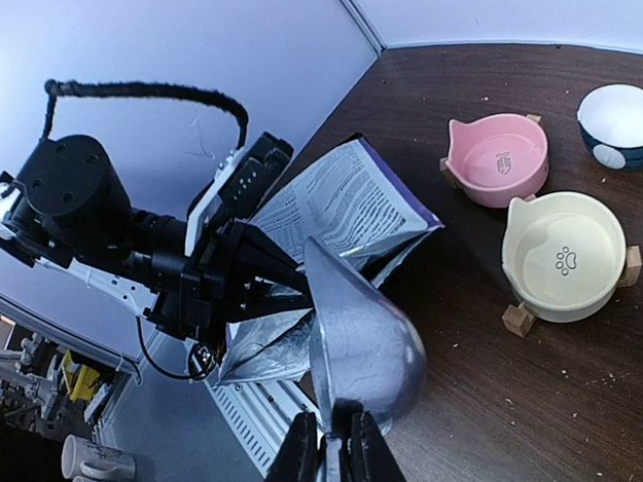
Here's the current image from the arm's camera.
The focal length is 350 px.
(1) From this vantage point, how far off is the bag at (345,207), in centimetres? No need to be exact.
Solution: About 38 centimetres from the camera.
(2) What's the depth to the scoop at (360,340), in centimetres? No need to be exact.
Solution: 10 centimetres or so.
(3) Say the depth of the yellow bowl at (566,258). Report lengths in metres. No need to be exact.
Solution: 0.29 metres from the camera.
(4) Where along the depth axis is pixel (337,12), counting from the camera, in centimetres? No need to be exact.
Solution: Depth: 74 centimetres.
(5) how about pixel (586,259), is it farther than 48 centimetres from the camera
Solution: no
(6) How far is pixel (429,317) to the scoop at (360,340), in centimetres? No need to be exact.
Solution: It's about 31 centimetres.
